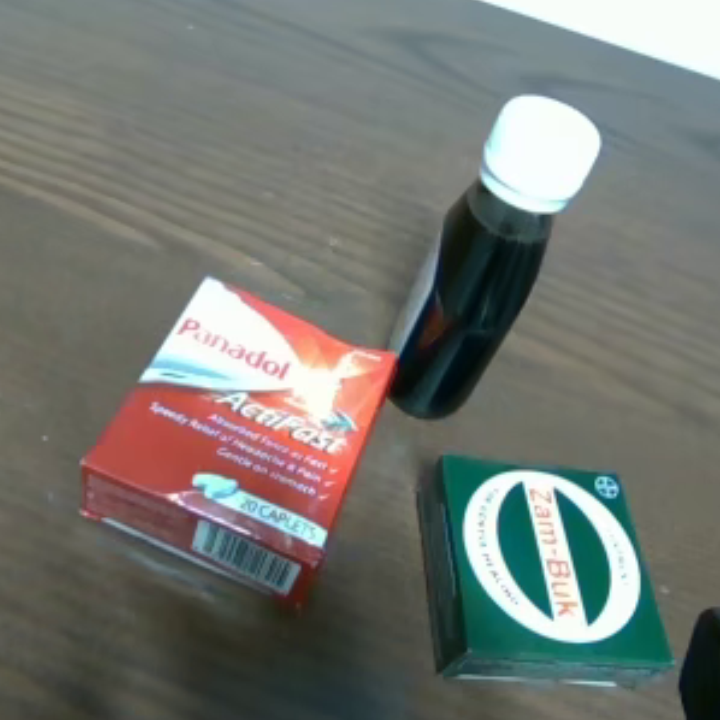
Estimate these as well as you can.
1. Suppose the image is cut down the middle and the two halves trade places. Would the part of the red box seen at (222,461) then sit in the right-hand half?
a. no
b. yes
b. yes
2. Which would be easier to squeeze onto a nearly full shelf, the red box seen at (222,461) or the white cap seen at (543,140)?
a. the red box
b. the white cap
b. the white cap
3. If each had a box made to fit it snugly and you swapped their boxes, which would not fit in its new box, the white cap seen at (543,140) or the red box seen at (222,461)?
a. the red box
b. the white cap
a. the red box
